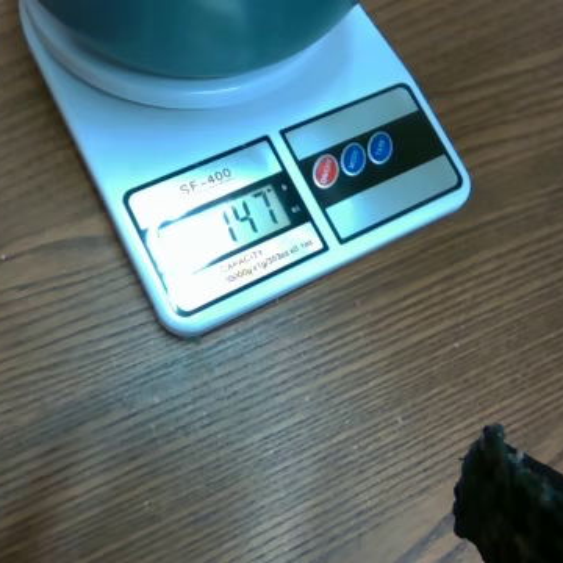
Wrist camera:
[request] Estimate the true distance between the scale @ x=271, y=169 and the display @ x=202, y=236.
[reply] 4.2 cm
[request] How wide should I open the fingers to get around the display @ x=202, y=236?
[reply] 2.1 cm
[request] What's the depth to the display @ x=202, y=236?
[reply] 20.3 cm
